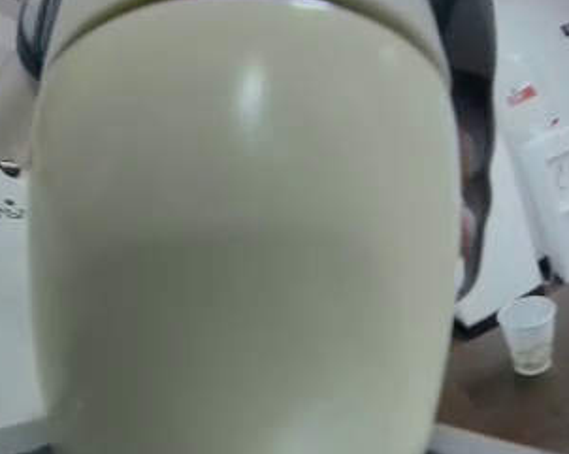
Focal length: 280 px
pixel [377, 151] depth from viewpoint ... 0.060 m
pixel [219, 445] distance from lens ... 0.046 m
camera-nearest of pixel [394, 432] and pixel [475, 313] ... pixel [394, 432]
